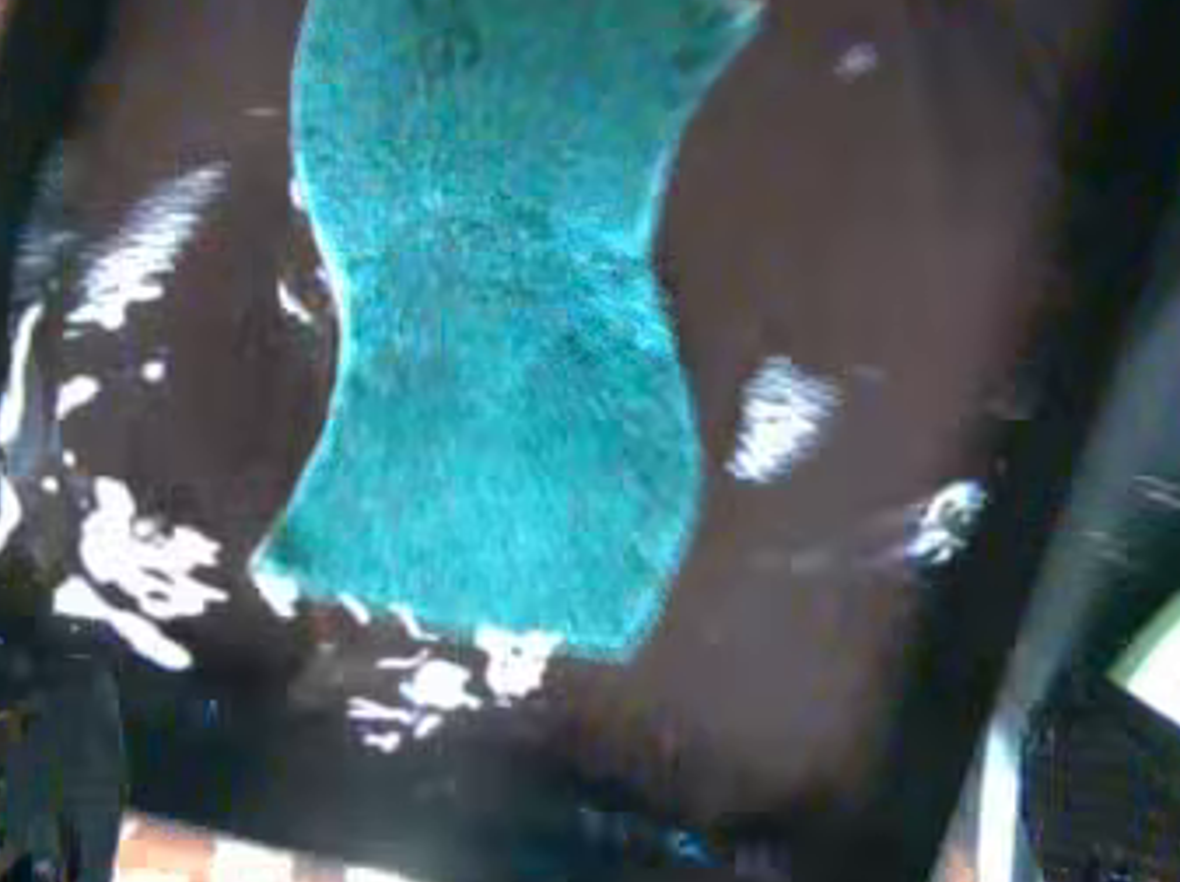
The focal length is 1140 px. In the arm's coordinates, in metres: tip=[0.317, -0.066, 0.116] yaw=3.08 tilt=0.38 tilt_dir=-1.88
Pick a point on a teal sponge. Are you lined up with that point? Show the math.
Teal sponge: at (502, 271)
Spot straight below the gripper: (510, 446)
Error right in the picture ≈ -0.002 m
Error up in the picture ≈ 0.032 m
Picture right, in the arm's axes = (cos(yaw), sin(yaw)) = (cos(3.08), sin(3.08)) = (-0.998, 0.062)
Picture up, in the arm's axes = (-sin(yaw), cos(yaw)) = (-0.062, -0.998)
Move = error right × picture right + error up × picture up = -0.002 × (-0.998, 0.062) + 0.032 × (-0.062, -0.998) = (0.000, -0.032) m
Goal = tip + move = (0.317, -0.066) + (0.000, -0.032) = (0.317, -0.098) m
Length of the move = √(0.000² + (-0.032)²) = 0.032 m
Lined up (within 0.02 m)? 0.032 ≥ 0.02, so no
